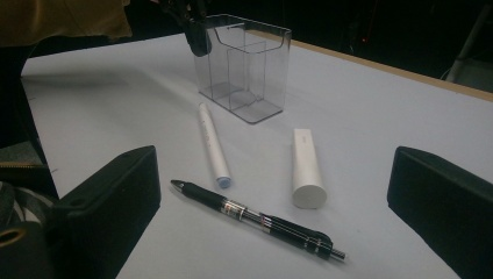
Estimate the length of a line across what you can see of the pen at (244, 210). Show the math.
Real span ≈ 14.1 cm
Edge pixels: (176, 180), (345, 256)
Span in pixels = √((345 - 176)² + (256 - 180)²) = 185 px
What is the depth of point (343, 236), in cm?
18.3
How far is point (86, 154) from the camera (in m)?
0.26
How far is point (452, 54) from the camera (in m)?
1.41
